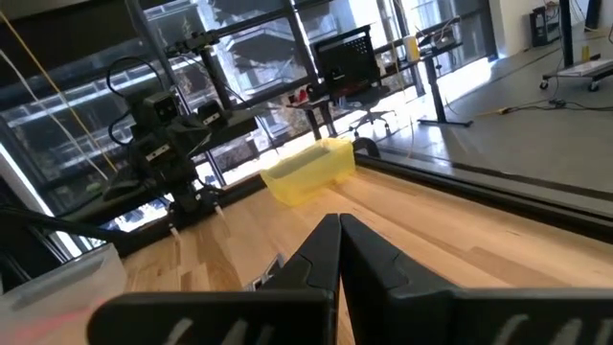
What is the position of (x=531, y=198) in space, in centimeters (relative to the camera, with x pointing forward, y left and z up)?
(36.8, -26.1, -3.1)

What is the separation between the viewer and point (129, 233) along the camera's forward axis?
688 mm

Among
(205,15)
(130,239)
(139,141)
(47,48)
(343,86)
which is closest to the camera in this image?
(139,141)

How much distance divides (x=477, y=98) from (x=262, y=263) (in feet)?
12.665

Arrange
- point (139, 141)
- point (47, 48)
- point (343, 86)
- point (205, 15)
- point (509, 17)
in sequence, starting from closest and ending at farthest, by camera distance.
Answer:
1. point (139, 141)
2. point (343, 86)
3. point (47, 48)
4. point (205, 15)
5. point (509, 17)

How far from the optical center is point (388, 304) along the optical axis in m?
0.057

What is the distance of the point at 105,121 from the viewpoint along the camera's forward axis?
2.989 m

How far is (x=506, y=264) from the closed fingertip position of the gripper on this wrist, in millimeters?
274

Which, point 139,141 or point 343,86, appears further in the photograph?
point 343,86

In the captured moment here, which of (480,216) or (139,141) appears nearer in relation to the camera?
(480,216)

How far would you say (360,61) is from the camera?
7.899 feet

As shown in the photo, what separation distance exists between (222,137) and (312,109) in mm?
1496

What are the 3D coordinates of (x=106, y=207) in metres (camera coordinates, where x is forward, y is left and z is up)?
(0.950, 0.636, -0.107)

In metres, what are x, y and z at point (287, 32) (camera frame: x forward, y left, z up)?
(3.671, 0.299, 1.666)

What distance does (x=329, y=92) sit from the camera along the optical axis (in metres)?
2.370

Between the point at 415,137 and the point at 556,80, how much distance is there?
160.8 cm

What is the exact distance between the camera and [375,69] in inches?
96.99

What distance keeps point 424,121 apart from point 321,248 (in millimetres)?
3764

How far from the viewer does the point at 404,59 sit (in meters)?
2.685

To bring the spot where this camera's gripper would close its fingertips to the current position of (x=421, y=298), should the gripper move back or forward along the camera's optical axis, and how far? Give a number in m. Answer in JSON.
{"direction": "back", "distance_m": 0.062}

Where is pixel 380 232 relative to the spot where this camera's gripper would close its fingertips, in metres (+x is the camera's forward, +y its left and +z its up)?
(0.323, -0.084, -0.064)

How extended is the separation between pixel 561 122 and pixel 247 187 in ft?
8.811

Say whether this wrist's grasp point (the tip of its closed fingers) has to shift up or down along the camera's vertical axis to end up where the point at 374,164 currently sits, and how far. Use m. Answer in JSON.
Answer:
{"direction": "up", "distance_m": 0.036}

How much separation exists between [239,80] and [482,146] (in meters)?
2.586

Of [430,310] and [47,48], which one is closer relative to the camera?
[430,310]

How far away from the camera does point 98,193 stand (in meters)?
1.132

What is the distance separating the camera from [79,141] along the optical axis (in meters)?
2.956
